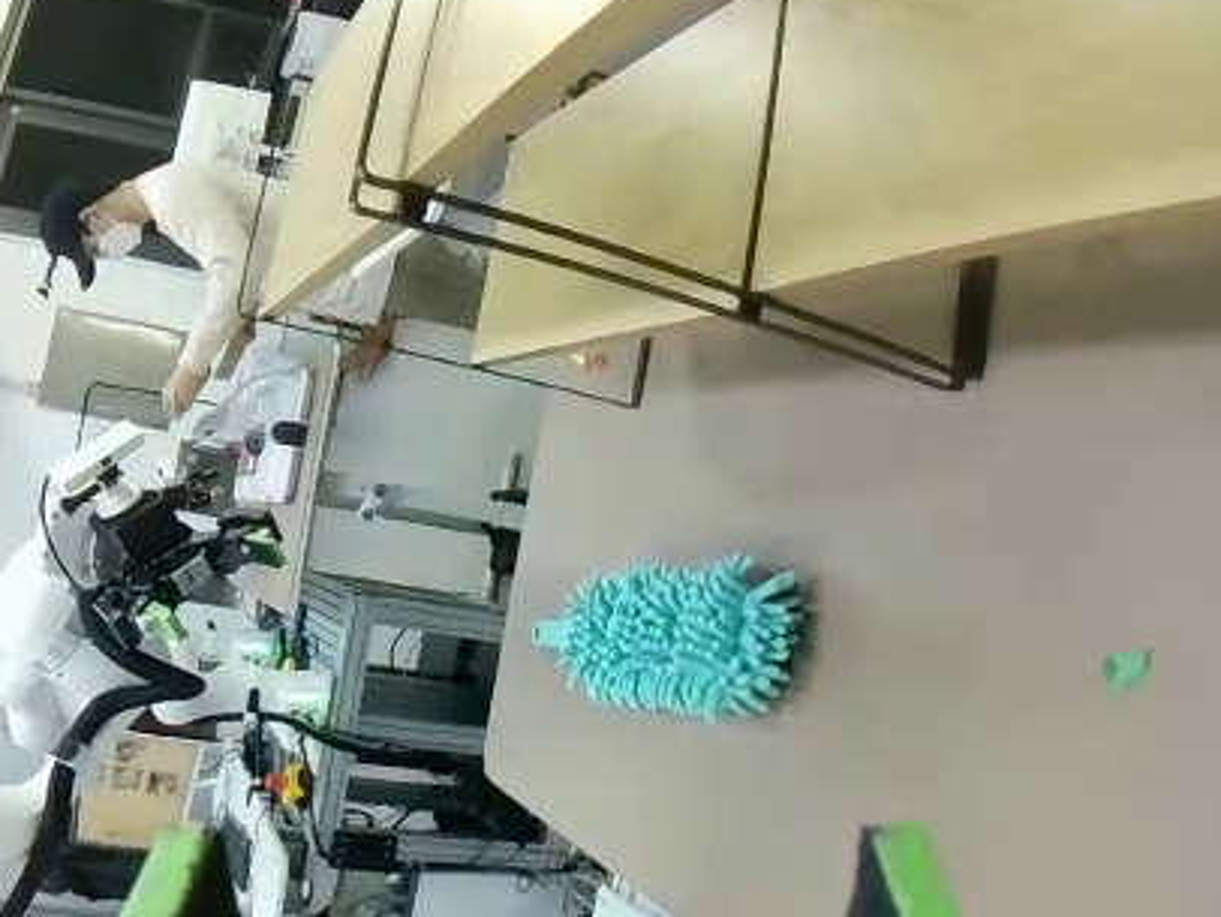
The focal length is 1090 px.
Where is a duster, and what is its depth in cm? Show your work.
Location: (675, 632)
Edge pixels: (670, 562), (682, 718)
Size in the image = sqrt((682 - 670)^2 + (718 - 562)^2) = 156 px
True size ≈ 11.4 cm
Distance from the camera = focal length * true size / size in the image = 1090 * 11.4 / 156 = 79.7 cm
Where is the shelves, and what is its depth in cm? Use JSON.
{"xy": [990, 106], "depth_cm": 36.3}
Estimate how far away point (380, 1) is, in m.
0.591
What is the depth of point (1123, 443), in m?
0.469
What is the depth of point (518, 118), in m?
0.344
